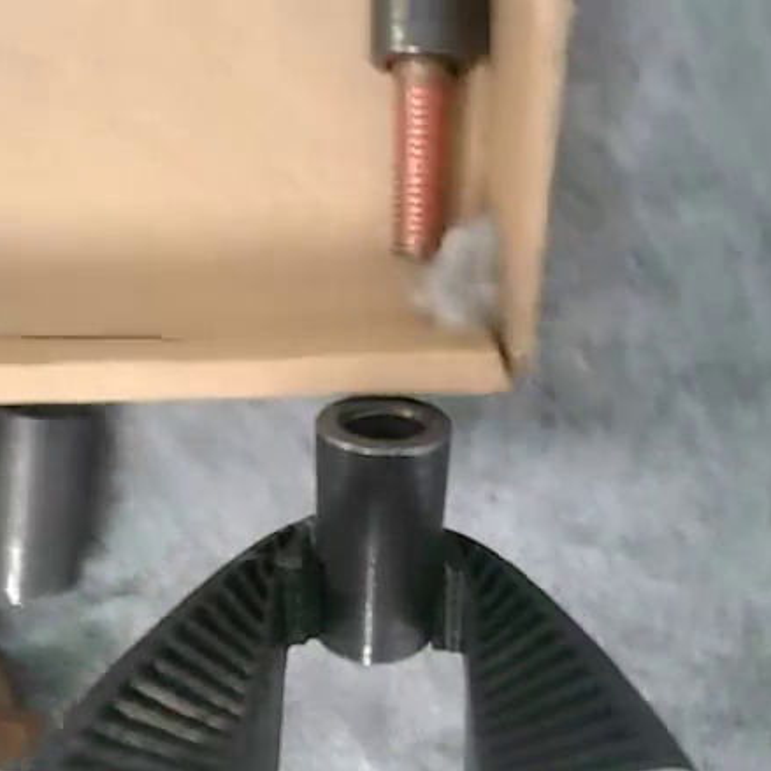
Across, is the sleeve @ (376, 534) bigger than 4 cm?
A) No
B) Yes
A)
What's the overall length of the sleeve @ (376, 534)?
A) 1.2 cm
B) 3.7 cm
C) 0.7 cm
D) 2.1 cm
B)
